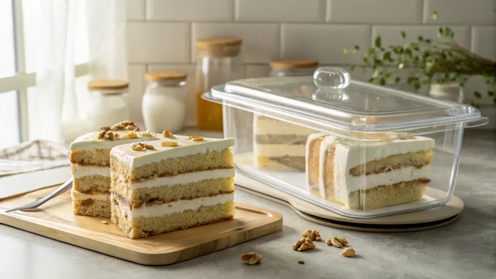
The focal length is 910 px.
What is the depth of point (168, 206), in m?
0.961
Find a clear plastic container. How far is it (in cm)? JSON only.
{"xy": [346, 141], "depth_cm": 98.1}
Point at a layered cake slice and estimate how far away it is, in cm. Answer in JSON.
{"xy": [368, 170], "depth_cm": 97.6}
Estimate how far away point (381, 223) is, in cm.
97.2
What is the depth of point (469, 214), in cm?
103.4
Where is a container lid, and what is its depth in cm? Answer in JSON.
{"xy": [345, 104], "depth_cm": 98.6}
